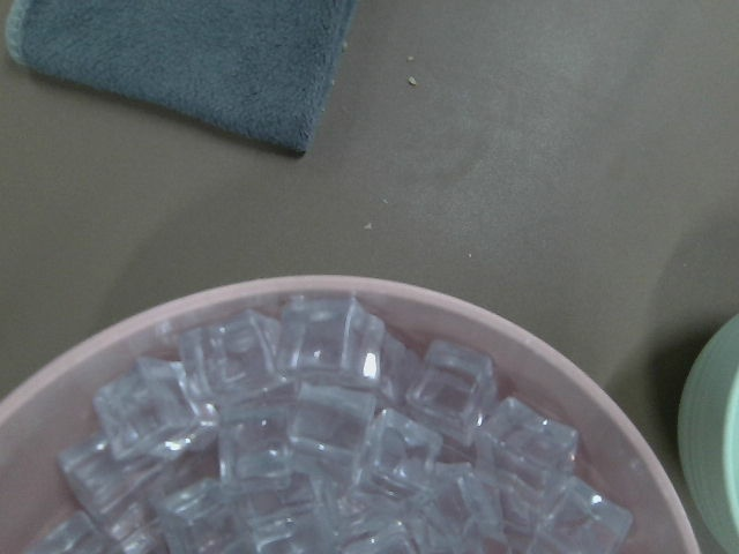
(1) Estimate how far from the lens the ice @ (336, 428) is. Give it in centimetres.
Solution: Roughly 15.2 centimetres.
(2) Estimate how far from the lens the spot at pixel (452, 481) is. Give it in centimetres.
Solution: Roughly 15.6 centimetres.
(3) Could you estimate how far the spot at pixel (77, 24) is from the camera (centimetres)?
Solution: Roughly 21.0 centimetres.
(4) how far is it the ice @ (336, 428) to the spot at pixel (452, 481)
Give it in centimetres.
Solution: Roughly 3.8 centimetres.
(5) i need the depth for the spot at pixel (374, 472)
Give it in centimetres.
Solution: Roughly 15.4 centimetres.
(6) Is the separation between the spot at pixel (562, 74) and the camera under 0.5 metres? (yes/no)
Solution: Yes.
